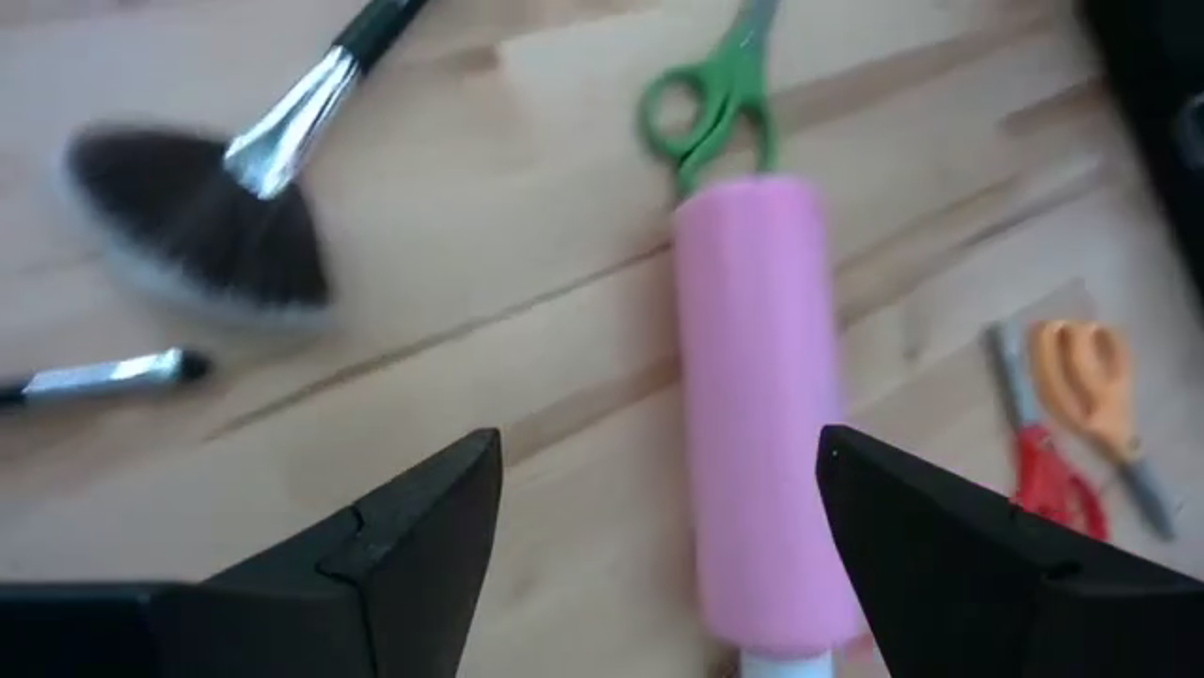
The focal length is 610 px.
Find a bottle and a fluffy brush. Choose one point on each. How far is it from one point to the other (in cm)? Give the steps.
Bottle: pixel (764, 407), depth ≈ 17.3 cm
Fluffy brush: pixel (207, 238), depth ≈ 15.8 cm
Difference in the image plane ≈ 15.6 cm
Depth difference = 17.3 - 15.8 = 1.5 cm
Total distance = √(difference in the image plane² + depth difference²) = √(15.6² + 1.5²) = 15.7 cm
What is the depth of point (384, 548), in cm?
6.4
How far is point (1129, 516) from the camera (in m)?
0.290
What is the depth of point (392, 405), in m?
0.180
